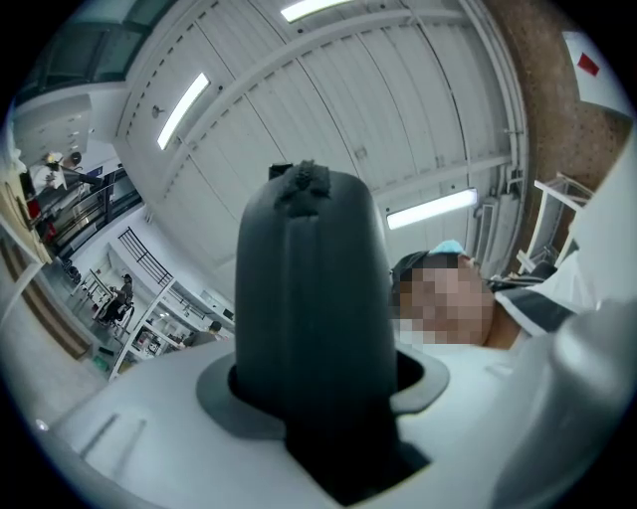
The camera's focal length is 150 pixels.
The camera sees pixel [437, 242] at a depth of 218 centimetres.
